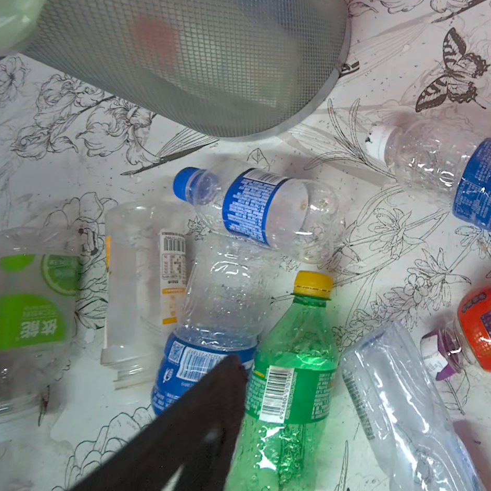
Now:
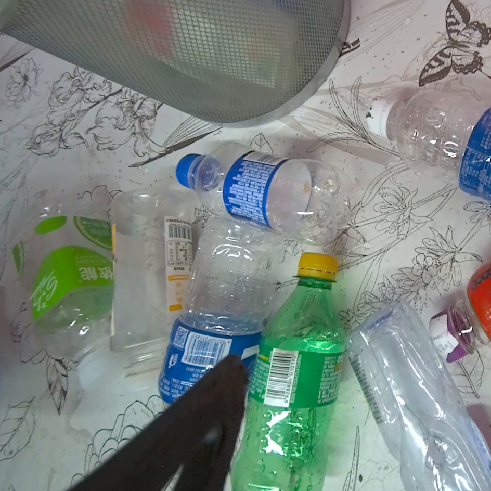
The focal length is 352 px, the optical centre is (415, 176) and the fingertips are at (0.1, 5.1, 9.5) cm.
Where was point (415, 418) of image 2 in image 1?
[405, 435]
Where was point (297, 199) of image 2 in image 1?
[295, 217]
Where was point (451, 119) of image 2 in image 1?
[446, 146]
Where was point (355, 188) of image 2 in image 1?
[351, 208]
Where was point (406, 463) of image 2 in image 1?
[395, 475]
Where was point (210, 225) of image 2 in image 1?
[208, 241]
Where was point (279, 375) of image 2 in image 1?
[274, 392]
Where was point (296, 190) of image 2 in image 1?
[294, 209]
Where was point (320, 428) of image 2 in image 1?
[312, 443]
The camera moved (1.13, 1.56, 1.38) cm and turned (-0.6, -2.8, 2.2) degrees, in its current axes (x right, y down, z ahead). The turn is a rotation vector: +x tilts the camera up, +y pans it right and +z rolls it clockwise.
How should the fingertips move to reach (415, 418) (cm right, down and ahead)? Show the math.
Match in image 1: (405, 435)
Lens distortion: small
Without the rotation = (405, 435) rotated by (0.6, 2.8, -2.2) degrees = (432, 429)
Shift in x = 432 - 415 = 17 px
Pixels from centre = 432 - 415 = 17 px
Depth = (focal length · move right - pixels from centre · move ahead) / shift = (352 · 1.13 - 17 · 1.38) / 17 = (397.76 - 23.46) / 17 = 374.3 / 17 = 22.0 cm
Right of the camera ≈ 0.0 cm
Down from the camera ≈ 14.2 cm
From the fingertips = (right, down, depth) - fingertips = (0.0, 14.2, 22.0) - (0.1, 5.1, 9.5) = (-0.1, 9.1, 12.5) cm
Is that point where the fingertips would close? no
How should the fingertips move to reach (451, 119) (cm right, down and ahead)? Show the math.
Match in image 1: (446, 146)
Lens distortion: small, but non-square pixels can throw off triangulation
Estimated depth ≈ 25.7 cm
Right of the camera ≈ 2.6 cm
Down from the camera ≈ -3.9 cm
From the fingertips = (right, down, depth) - fingertips = (2.6, -3.9, 25.7) - (0.1, 5.1, 9.5) = (2.5, -9.0, 16.2) cm
Is that point where the fingertips would close? no
